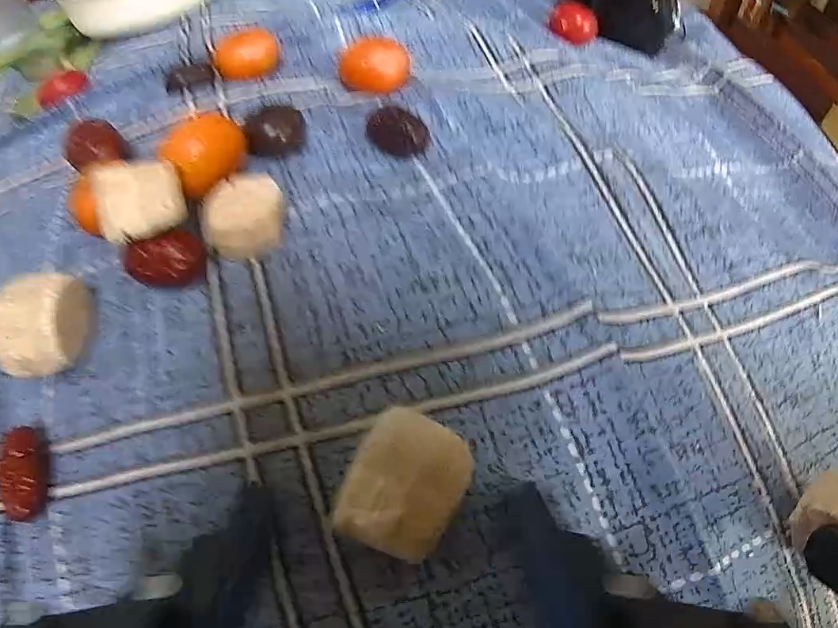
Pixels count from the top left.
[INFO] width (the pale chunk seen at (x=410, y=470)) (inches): 1.0
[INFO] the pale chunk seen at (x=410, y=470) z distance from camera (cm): 10.6
